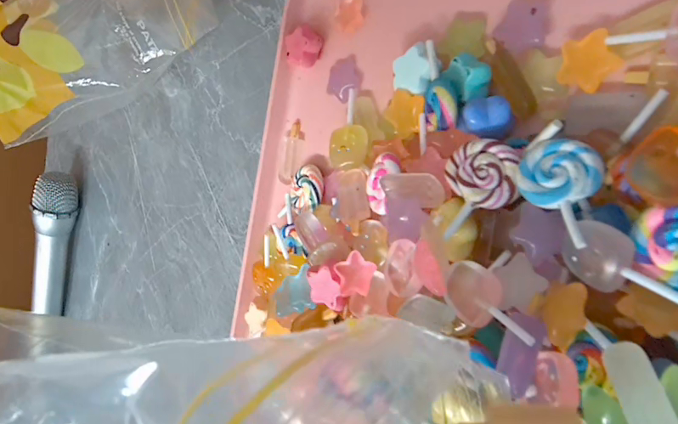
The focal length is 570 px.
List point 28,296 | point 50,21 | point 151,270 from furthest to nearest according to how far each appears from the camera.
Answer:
point 28,296 → point 151,270 → point 50,21

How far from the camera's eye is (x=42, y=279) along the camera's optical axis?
55.6 cm

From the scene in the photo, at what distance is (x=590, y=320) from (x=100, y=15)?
32.8cm

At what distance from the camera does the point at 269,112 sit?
34.6cm

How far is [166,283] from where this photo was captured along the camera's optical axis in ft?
1.469

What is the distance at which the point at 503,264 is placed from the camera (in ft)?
0.766

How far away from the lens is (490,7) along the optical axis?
265mm

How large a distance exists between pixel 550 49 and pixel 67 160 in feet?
1.653

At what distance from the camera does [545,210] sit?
0.226 meters

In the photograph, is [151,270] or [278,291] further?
[151,270]

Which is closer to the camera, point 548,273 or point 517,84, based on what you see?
point 548,273

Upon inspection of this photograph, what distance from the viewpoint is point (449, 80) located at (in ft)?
0.866

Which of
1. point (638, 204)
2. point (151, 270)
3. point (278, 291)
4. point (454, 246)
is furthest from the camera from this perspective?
point (151, 270)

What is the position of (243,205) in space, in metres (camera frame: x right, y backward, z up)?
(-0.067, -0.382, 0.005)

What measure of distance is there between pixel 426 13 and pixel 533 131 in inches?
3.01

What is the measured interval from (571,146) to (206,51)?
26.9 centimetres

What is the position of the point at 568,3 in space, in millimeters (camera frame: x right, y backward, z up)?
(87, -244, 77)

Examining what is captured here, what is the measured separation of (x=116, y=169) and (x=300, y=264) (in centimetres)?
25.9

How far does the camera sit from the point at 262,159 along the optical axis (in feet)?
1.150

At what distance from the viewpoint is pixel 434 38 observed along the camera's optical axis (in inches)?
11.16

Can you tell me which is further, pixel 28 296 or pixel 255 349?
pixel 28 296

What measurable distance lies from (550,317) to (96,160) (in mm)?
450

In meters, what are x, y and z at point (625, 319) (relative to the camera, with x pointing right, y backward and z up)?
(0.091, -0.214, -0.032)
